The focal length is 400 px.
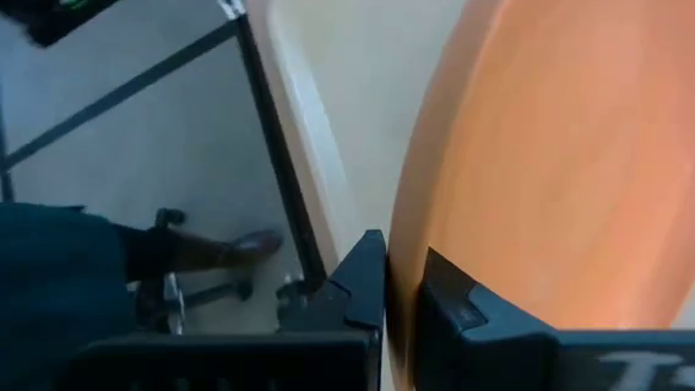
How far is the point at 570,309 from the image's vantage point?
0.147 metres

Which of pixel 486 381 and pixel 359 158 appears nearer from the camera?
pixel 486 381

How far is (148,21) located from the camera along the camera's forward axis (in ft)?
5.425

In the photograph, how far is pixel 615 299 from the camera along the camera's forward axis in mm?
160

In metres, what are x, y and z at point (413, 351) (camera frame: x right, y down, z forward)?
(0.014, 0.032, 0.083)

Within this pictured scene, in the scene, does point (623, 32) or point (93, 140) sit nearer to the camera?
point (623, 32)

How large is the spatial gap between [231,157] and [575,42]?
140.2 cm

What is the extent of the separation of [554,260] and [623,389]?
0.114m

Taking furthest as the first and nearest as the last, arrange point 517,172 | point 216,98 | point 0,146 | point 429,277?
point 0,146 > point 216,98 > point 517,172 > point 429,277

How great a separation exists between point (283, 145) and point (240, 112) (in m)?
1.123

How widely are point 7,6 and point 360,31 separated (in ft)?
1.400

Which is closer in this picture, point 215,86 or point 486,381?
point 486,381

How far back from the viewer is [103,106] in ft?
5.622

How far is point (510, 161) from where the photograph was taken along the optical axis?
0.115m

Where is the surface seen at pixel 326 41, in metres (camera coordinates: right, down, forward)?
(-0.020, -0.152, 0.390)

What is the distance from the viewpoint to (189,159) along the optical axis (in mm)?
1498

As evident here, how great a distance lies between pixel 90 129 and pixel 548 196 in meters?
1.997

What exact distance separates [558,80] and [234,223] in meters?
1.364

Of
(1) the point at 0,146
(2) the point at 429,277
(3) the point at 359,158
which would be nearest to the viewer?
(2) the point at 429,277

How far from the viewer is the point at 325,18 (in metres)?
0.394

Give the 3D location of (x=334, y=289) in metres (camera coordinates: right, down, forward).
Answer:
(-0.002, 0.017, 0.073)

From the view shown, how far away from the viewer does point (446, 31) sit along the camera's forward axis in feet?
1.125

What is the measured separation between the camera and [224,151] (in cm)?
144.2
